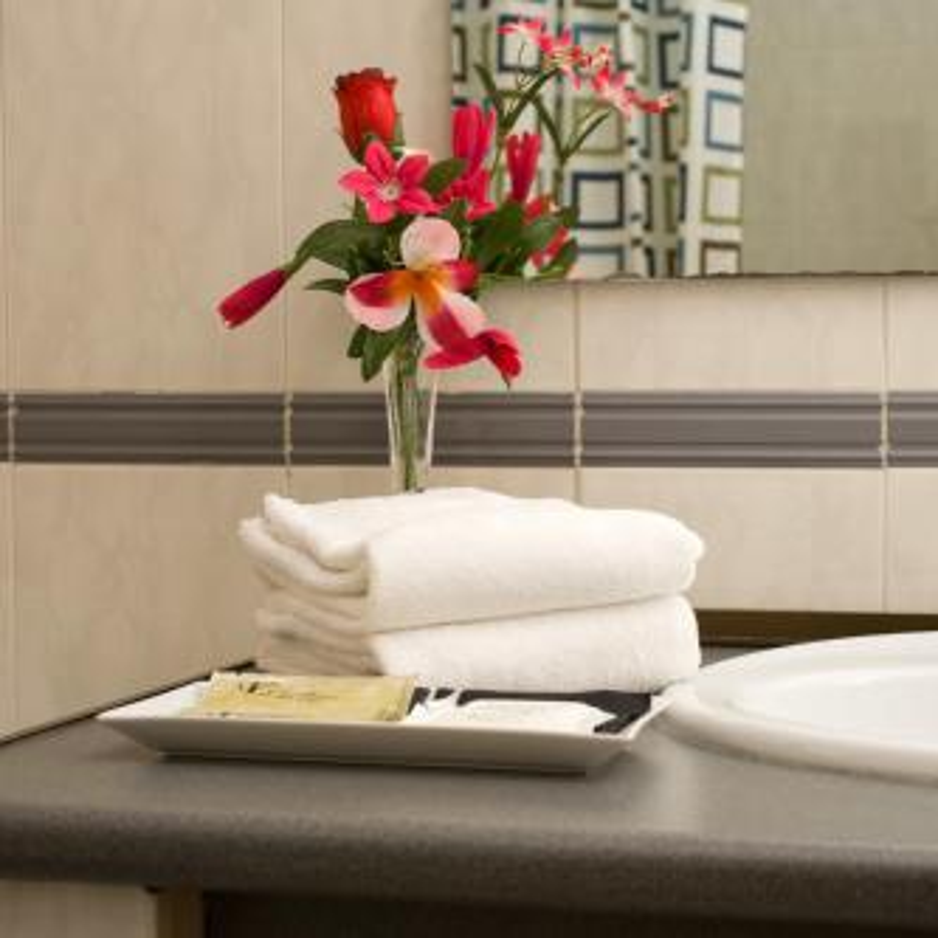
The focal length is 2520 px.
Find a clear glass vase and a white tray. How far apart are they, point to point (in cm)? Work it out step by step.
Clear glass vase: at (409, 415), depth ≈ 145.7 cm
White tray: at (364, 739), depth ≈ 110.3 cm
Gap across the image ≈ 15.1 cm
Depth gap = 145.7 − 110.3 = 35.4 cm
Total distance = √(gap across the image² + depth gap²) = √(15.1² + 35.4²) = 38.5 cm
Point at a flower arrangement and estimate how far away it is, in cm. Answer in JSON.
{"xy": [452, 218], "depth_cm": 144.6}
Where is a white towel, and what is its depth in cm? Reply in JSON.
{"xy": [466, 559], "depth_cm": 119.1}
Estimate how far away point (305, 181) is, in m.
1.59
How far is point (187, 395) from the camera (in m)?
1.60
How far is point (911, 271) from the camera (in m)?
1.52
